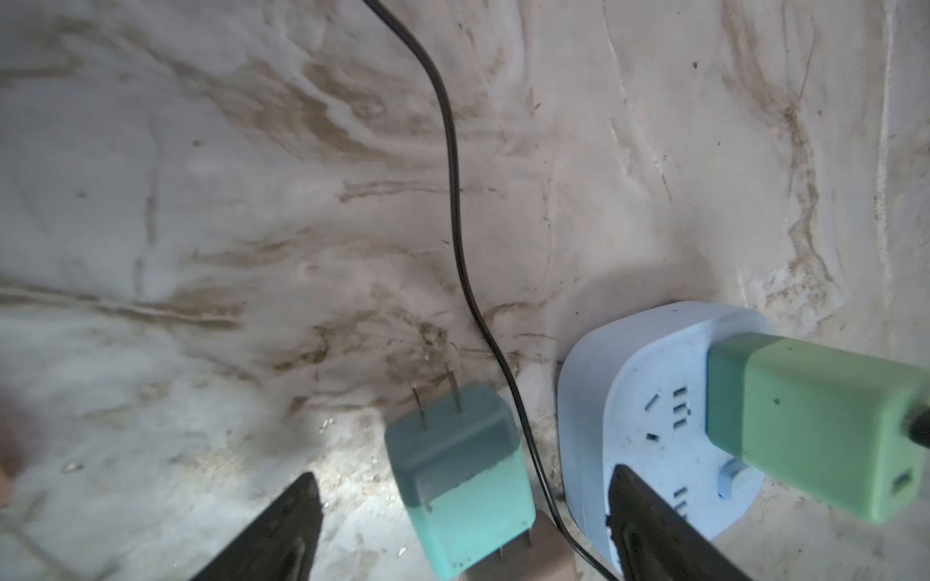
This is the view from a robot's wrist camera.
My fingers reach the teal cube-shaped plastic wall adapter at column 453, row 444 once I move 0.1 inches to the left, 0.3 inches up and 0.3 inches forward.
